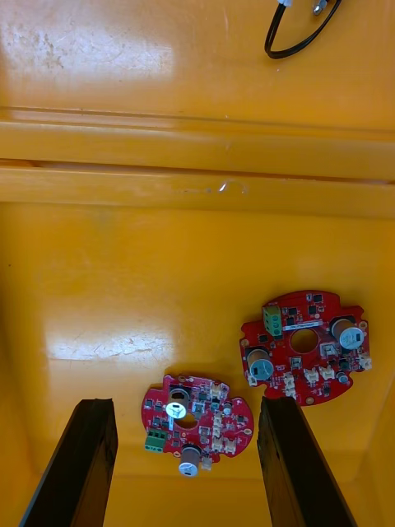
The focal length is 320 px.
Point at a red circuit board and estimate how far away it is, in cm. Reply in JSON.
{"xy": [207, 403], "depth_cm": 24.6}
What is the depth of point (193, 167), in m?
0.130
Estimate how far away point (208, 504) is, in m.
0.287
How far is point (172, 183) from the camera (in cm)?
13.1
